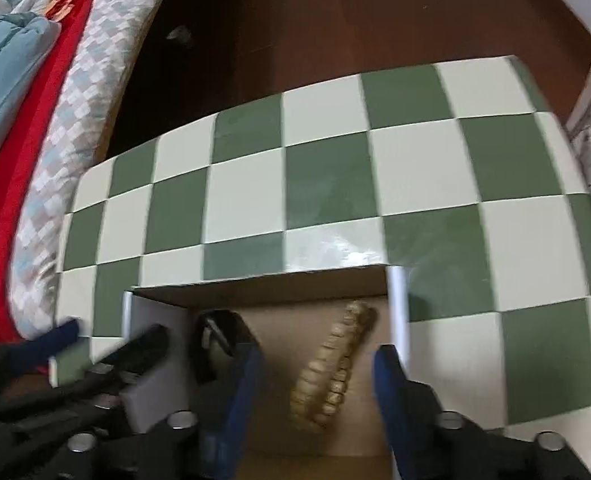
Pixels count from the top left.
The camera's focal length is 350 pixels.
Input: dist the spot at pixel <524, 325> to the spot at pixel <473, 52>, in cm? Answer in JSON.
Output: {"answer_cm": 90.8}
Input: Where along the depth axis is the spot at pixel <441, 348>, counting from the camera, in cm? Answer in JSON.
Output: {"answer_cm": 21.1}
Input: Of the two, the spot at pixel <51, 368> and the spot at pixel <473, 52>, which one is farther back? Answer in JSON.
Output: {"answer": "spot at pixel <473, 52>"}
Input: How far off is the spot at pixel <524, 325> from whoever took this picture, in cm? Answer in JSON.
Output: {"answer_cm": 19.5}
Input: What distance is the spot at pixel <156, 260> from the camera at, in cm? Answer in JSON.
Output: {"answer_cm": 31.5}
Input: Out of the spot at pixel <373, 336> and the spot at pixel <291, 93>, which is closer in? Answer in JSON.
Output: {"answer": "spot at pixel <373, 336>"}
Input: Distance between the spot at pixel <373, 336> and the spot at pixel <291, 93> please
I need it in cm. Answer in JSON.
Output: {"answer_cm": 23.9}
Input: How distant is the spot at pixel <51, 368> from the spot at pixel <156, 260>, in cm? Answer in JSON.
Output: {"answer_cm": 21.9}
